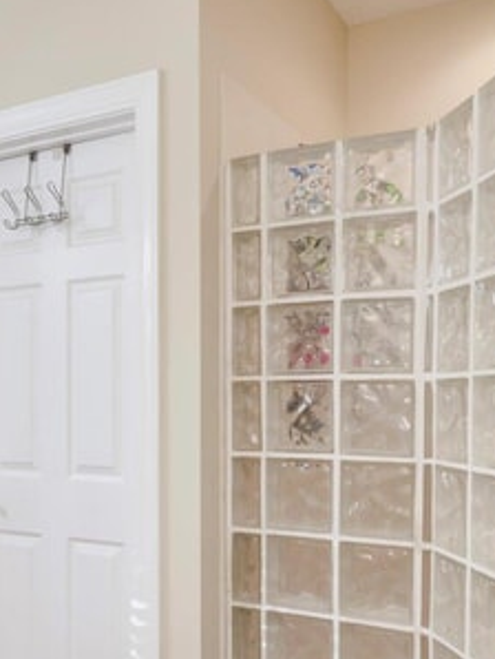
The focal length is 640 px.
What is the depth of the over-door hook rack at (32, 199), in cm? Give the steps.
Endpoints: (35, 151), (35, 228)
True size: about 25.6 cm
Size in pixels = 228 - 151 = 77 px
Distance from the camera = focal length * true size / size in pixels = 640 * 25.6 / 77 = 212.8 cm
